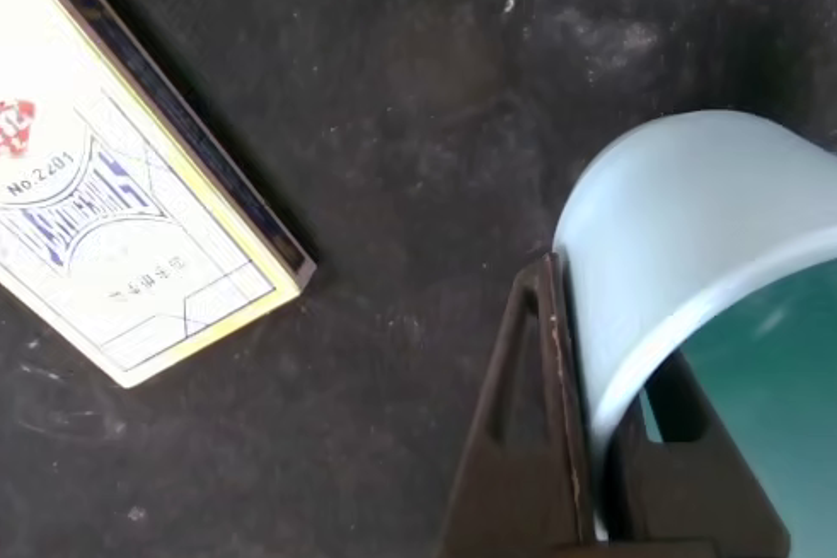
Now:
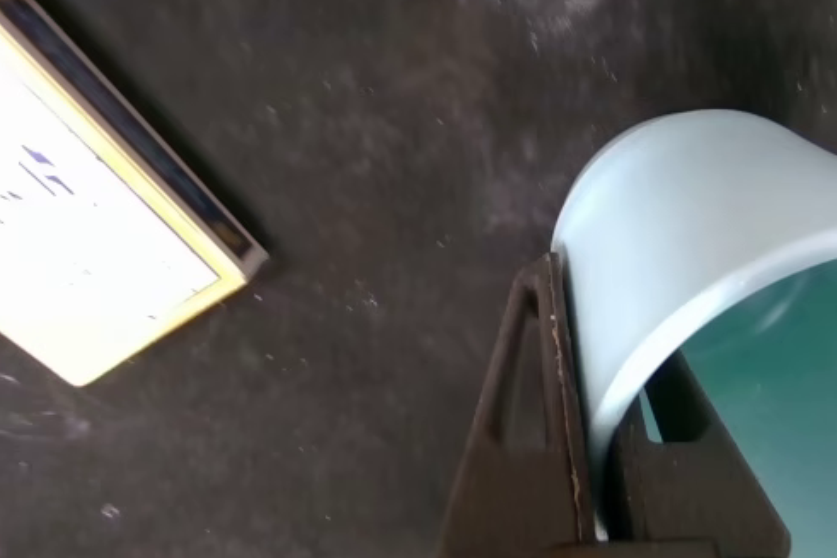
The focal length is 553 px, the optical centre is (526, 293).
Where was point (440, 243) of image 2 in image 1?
[484, 263]
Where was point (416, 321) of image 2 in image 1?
[455, 338]
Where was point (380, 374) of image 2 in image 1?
[415, 388]
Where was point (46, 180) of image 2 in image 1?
[120, 189]
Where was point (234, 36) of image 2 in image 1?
[305, 59]
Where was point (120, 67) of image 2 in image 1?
[193, 84]
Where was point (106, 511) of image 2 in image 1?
[132, 513]
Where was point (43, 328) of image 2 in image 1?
[99, 331]
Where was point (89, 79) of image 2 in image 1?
[166, 94]
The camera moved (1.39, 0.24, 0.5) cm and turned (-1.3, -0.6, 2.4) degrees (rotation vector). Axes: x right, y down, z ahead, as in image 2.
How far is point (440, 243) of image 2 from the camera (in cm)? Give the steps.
In image 1: (484, 263)
Lens distortion: small
With the camera's turn undone = (484, 263) rotated by (1.3, 0.6, -2.4) degrees = (488, 252)
Parallax in x = 488 - 440 = 48 px
Pixels from centre = 488 - 526 = -38 px
Depth = (focal length × move right - pixels from centre × move ahead) / parallax = (553 × 1.39 - (-38) × 0.5) / 48 = (768.67 - (-19)) / 48 = 787.67 / 48 = 16.4 cm
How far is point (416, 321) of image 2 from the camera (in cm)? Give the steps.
In image 1: (455, 338)
Lens distortion: small
With the camera's turn undone = (455, 338) rotated by (1.3, 0.6, -2.4) degrees = (463, 328)
Parallax in x = 463 - 416 = 47 px
Pixels from centre = 463 - 526 = -63 px
Depth = (focal length × move right - pixels from centre × move ahead) / parallax = (553 × 1.39 - (-63) × 0.5) / 47 = (768.67 - (-31.5)) / 47 = 800.17 / 47 = 17.0 cm
